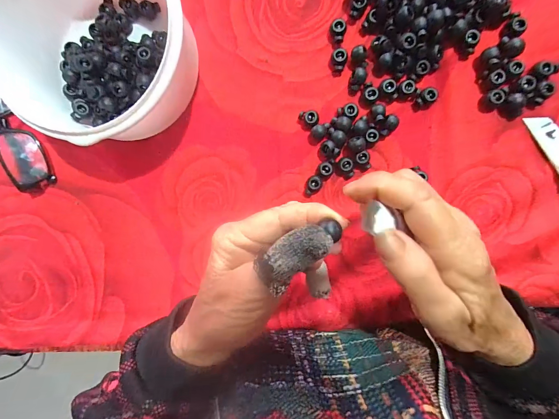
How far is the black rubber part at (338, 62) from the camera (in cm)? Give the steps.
Endpoints: (342, 48), (333, 74)
Physical span ≈ 2.5 cm
Apparent span = √((342 − 333)² + (74 − 48)²) = 28 px
Focal length ≈ 280 px
Depth = focal length × physical span ÷ apparent span = 280 × 2.5 ÷ 28 = 25.0 cm
